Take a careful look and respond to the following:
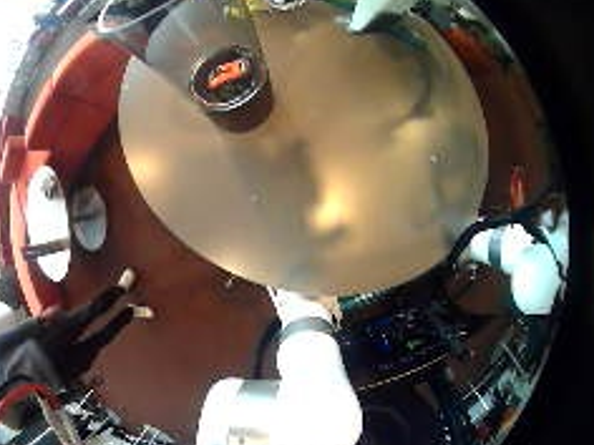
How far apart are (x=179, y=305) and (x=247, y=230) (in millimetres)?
1248

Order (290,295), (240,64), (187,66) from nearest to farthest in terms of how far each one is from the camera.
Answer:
(187,66)
(240,64)
(290,295)

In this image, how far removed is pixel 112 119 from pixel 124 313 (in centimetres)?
156.3

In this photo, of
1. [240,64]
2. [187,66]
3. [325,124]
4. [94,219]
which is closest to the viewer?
[187,66]

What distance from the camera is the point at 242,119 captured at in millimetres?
250

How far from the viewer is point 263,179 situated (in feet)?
1.021

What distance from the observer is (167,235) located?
3.515 feet

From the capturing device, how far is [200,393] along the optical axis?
46.67 inches

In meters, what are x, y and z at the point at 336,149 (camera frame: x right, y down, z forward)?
(0.069, -0.120, 0.314)

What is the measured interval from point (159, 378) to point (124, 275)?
1205 mm

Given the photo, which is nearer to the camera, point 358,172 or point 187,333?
point 358,172

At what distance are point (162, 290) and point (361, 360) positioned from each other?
1367 mm

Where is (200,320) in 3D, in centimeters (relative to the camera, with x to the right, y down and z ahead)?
(-66.6, 72.7, 113.1)

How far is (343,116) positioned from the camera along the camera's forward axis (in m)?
0.310

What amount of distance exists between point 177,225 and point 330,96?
0.366 meters

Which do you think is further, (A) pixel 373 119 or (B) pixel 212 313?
(B) pixel 212 313

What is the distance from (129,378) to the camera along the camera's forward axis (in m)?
1.138

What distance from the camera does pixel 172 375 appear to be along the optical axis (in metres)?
1.156

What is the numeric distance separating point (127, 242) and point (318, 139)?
60.71 inches

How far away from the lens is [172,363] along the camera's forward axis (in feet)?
3.754

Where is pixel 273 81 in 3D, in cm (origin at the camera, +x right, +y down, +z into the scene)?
(-2.5, -25.4, 29.7)

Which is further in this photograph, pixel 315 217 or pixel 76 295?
pixel 76 295

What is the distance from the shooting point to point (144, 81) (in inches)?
10.70
